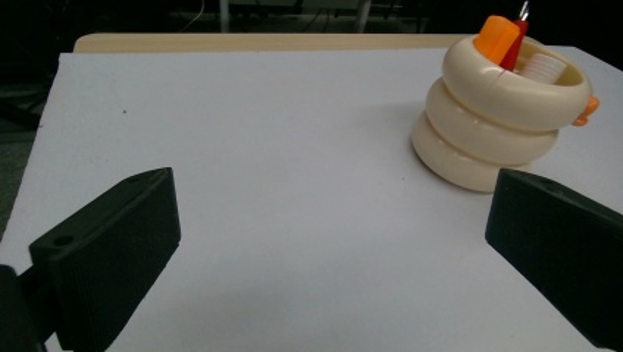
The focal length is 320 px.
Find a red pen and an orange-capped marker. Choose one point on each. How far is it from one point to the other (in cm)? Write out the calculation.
Red pen: at (512, 56), depth ≈ 24.6 cm
Orange-capped marker: at (498, 34), depth ≈ 23.6 cm
Gap across the image ≈ 2.1 cm
Depth gap = 24.6 − 23.6 = 1.0 cm
Straight-line distance = √(gap across the image² + depth gap²) = √(2.1² + 1.0²) = 2.3 cm
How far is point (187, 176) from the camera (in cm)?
23.2
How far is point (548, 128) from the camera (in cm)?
21.6
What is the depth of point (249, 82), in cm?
33.1
